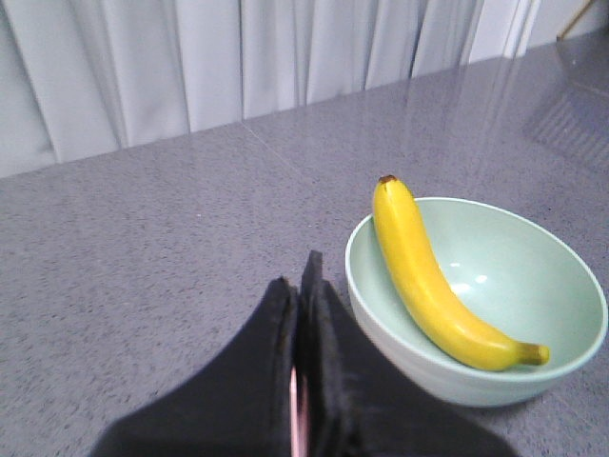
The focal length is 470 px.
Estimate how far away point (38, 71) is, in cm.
56.5
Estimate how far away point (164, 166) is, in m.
0.656
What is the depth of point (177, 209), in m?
0.576
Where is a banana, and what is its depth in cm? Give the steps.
Position in the image: (481, 347)
Edges: (373, 211), (508, 365)
Size in pixels = √((508 - 373)² + (365 - 211)²) = 205 px
Actual size ≈ 15.8 cm
Distance = focal length × actual size / size in pixels = 470 × 15.8 / 205 = 36.2 cm
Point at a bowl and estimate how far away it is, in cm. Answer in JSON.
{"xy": [508, 268], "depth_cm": 43.2}
